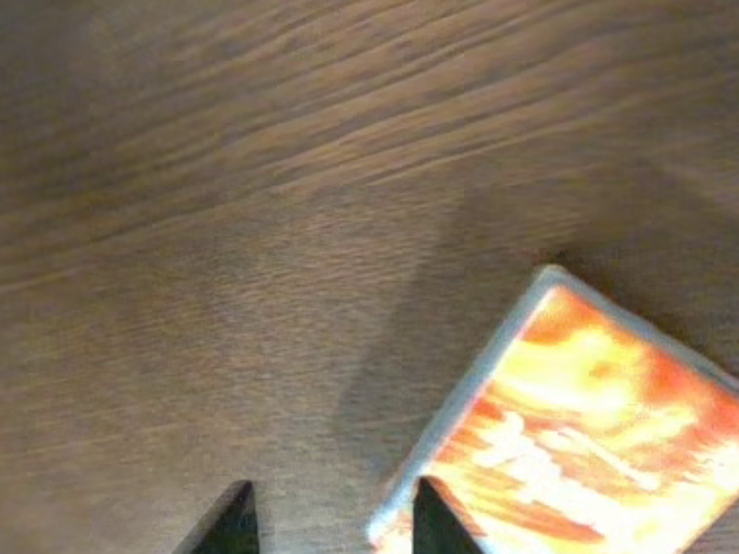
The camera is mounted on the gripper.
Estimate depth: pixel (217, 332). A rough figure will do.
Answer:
18 cm.
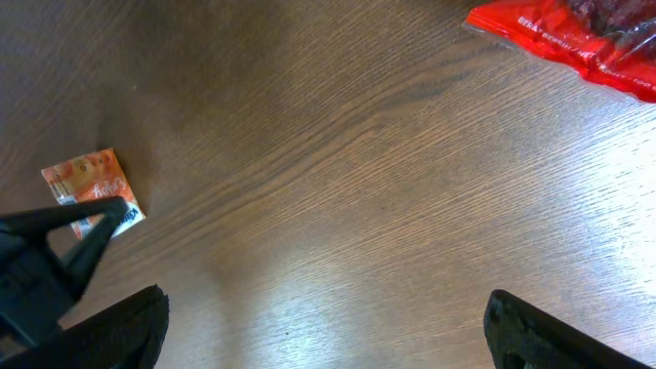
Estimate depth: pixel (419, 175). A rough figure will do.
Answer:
24 cm.
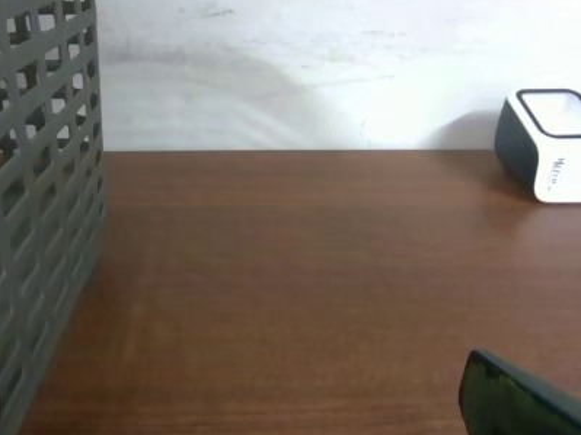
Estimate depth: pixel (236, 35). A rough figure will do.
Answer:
56 cm.
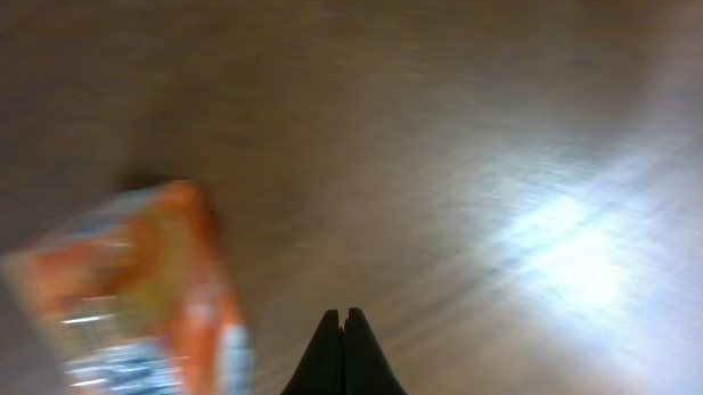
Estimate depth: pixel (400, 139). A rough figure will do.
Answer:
14 cm.
